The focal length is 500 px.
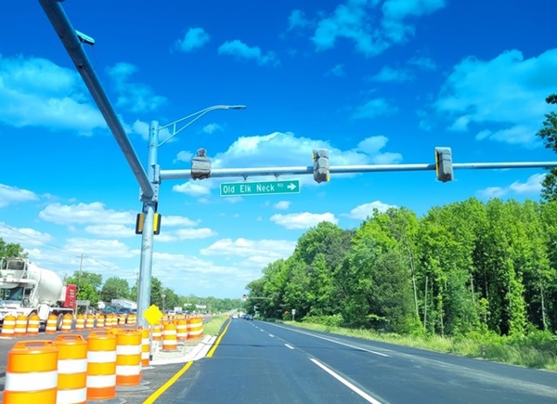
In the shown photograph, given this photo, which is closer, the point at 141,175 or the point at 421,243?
the point at 141,175

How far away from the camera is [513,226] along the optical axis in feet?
221

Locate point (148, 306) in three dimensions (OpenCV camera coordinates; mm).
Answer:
(-4219, 3363, 16219)

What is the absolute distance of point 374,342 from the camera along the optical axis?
34.6m

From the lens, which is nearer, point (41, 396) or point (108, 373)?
point (41, 396)

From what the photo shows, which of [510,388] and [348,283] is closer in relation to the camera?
[510,388]

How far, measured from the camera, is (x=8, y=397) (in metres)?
6.34

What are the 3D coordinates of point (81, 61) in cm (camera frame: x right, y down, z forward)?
(-315, -224, 800)

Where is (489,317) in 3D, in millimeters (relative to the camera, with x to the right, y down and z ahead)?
(30115, 16414, 71500)

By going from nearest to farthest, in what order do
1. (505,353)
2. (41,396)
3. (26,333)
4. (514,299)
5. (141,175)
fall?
(41,396) → (141,175) → (505,353) → (26,333) → (514,299)

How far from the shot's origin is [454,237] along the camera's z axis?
68.1 meters

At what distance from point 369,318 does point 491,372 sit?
4533 centimetres

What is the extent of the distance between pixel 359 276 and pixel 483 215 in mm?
22117

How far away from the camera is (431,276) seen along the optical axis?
2729 inches

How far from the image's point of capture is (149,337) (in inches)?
624

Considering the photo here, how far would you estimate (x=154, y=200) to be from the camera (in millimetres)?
16188

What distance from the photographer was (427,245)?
67188 mm

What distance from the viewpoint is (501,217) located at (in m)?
69.3

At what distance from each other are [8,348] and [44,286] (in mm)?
14602

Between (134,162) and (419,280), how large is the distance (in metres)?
62.5

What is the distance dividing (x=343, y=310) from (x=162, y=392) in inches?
2736

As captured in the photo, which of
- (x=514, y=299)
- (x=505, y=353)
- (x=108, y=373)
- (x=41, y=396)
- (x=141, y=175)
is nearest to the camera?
(x=41, y=396)

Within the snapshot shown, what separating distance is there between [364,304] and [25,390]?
57.5 m
